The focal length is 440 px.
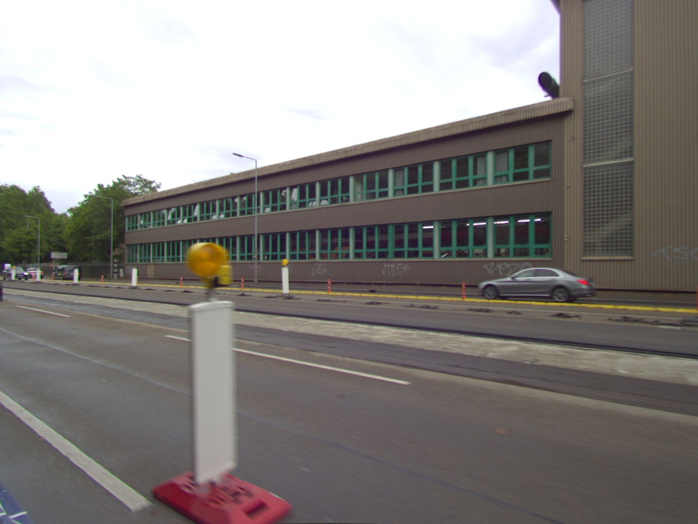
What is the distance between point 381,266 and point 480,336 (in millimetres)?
22701

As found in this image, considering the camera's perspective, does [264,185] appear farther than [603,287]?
Yes

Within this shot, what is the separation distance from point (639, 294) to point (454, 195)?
36.9ft

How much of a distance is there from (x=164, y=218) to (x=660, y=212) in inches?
1891

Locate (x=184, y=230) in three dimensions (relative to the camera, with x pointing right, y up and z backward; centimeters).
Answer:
(-1879, 349, -4881)

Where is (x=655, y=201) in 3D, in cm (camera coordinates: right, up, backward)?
(1473, 280, -2172)

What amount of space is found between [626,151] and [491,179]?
22.4ft

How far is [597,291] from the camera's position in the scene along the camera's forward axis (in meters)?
17.2

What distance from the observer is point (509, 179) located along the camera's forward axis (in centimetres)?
2622

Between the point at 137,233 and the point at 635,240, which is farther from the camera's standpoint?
the point at 137,233

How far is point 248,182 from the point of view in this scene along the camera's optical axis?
41410 mm

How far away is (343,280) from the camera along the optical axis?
33.9 metres

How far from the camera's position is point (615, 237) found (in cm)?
2288

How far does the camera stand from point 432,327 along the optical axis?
984 centimetres

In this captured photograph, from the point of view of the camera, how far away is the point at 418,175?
30040mm

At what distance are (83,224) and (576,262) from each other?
6035 cm

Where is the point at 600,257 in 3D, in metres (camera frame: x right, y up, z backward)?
(13.01, 0.23, -23.23)

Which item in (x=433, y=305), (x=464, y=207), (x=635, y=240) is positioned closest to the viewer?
(x=433, y=305)

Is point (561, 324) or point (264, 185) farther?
point (264, 185)

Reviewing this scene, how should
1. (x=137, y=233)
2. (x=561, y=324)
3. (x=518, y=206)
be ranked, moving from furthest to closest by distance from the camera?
(x=137, y=233), (x=518, y=206), (x=561, y=324)

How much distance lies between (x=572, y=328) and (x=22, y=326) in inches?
533

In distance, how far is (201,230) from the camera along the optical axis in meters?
46.6

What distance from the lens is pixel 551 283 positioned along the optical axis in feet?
59.7
